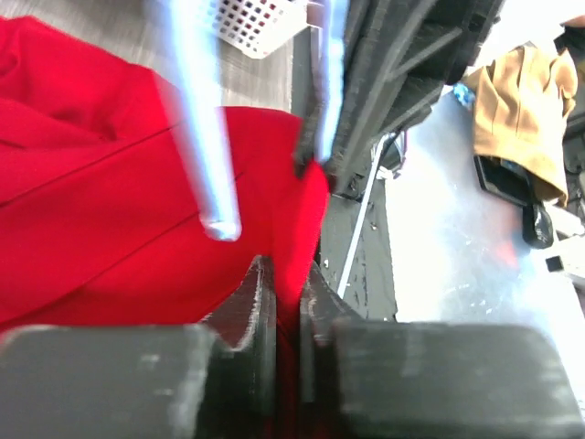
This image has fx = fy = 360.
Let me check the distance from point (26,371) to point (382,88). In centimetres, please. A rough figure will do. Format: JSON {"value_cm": 11}
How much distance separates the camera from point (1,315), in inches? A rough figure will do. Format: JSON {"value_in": 8}
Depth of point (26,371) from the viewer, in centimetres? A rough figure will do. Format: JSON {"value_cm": 3}
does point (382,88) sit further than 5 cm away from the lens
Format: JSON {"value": true}
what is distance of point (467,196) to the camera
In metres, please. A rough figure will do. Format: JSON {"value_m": 0.60}
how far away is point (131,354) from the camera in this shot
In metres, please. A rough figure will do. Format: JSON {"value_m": 0.03}
